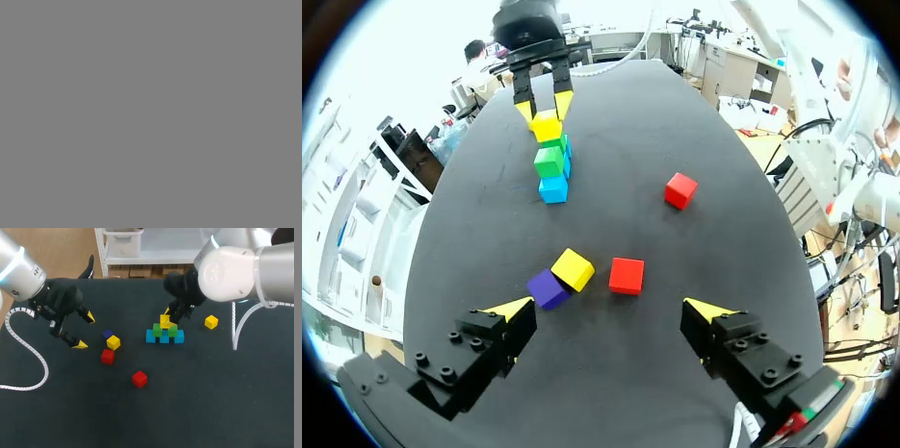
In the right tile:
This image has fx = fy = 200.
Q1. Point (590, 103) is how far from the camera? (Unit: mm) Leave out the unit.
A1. 422

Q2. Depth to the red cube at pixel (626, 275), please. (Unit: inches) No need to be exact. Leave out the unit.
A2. 7

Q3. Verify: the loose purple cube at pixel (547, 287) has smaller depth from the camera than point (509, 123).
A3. yes

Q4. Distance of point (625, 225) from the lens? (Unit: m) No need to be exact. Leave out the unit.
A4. 0.25

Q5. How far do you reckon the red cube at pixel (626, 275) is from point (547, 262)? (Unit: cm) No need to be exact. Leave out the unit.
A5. 10

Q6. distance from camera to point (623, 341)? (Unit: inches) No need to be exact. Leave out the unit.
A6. 7

